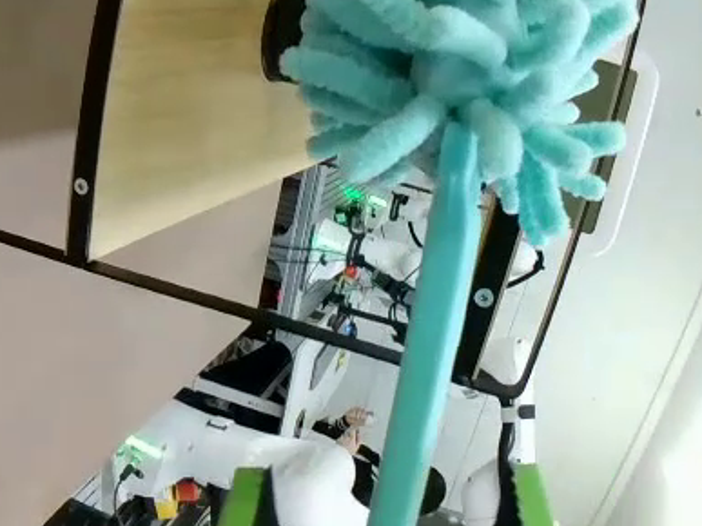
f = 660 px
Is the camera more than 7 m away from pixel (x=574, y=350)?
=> no
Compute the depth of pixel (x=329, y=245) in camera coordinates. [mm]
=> Maybe 2046 mm.
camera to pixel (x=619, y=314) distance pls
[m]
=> Close to 3.400 m.
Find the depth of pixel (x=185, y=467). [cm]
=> The depth is 101.3 cm.
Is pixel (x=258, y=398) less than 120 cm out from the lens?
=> no
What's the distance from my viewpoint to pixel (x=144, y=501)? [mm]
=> Its depth is about 1163 mm.
